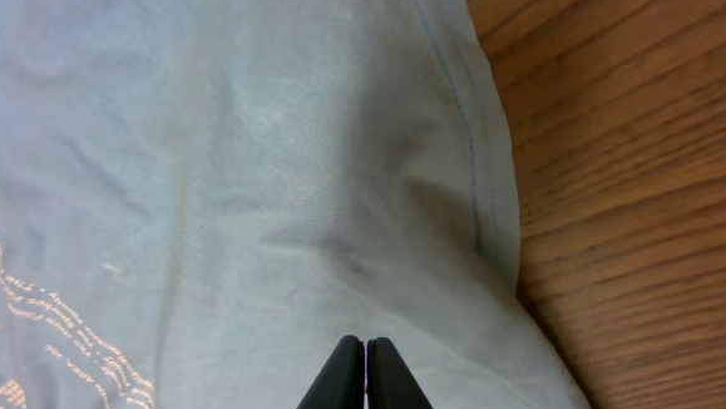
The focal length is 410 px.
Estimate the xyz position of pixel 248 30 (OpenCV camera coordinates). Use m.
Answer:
(-0.039, -0.059, 0.139)

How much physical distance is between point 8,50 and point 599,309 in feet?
0.832

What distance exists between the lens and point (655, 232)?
14.2 cm

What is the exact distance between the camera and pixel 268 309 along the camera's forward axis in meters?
0.187

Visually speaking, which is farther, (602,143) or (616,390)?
(616,390)

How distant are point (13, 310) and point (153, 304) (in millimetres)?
94

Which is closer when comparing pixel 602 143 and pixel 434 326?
pixel 602 143

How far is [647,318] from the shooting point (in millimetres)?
155

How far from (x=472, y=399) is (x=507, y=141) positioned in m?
0.118

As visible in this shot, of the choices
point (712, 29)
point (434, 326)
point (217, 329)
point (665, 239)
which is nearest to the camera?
point (712, 29)

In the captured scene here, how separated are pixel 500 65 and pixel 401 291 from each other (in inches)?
3.62

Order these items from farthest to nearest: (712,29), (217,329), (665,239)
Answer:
(217,329), (665,239), (712,29)

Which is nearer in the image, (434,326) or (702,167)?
(702,167)

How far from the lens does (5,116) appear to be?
0.172m

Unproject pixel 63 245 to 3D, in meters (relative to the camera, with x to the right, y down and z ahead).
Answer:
(-0.146, 0.020, 0.196)

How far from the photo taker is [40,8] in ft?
0.492

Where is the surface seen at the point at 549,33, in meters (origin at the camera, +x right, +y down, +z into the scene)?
(0.057, -0.052, 0.124)

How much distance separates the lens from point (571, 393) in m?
0.171

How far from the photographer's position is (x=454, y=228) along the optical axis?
0.152 meters

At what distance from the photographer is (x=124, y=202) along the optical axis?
0.585 feet

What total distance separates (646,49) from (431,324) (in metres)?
0.122

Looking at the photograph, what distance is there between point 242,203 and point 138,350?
117 millimetres

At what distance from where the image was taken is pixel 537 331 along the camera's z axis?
0.163 meters
